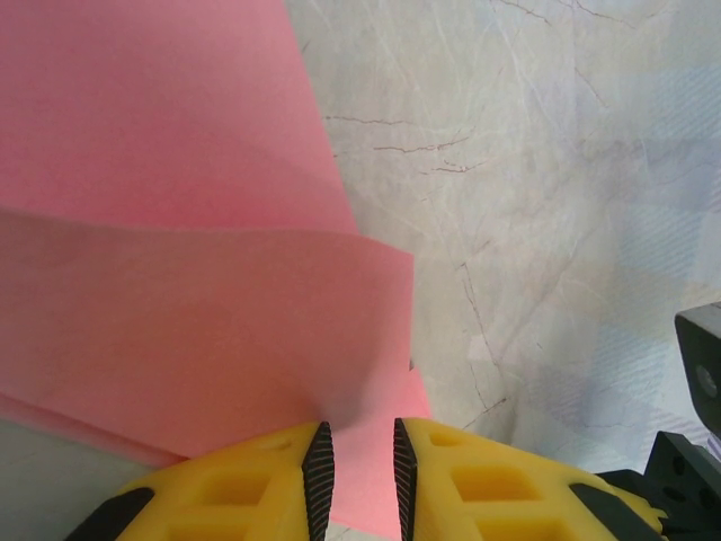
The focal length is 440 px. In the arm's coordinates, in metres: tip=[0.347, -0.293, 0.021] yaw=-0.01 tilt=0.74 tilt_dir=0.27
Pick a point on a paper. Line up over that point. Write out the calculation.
Paper: pixel (203, 224)
Where the gripper would land: (342, 428)
Error right in the picture ~ -0.027 m
Error up in the picture ~ 0.048 m
Picture right, in the arm's axes = (cos(yaw), sin(yaw)) = (cos(-0.01), sin(-0.01)) = (1.000, -0.010)
Picture up, in the arm's axes = (-sin(yaw), cos(yaw)) = (0.010, 1.000)
Move = error right * picture right + error up * picture up = -0.027 * (1.000, -0.010) + 0.048 * (0.010, 1.000) = (-0.027, 0.048) m
Target = tip + move = (0.347, -0.293) + (-0.027, 0.048) = (0.320, -0.245) m
Distance to move = sqrt((-0.027)**2 + 0.048**2) = 0.055 m
Lined up already (within 0.02 m)? 0.055 >= 0.02, so no
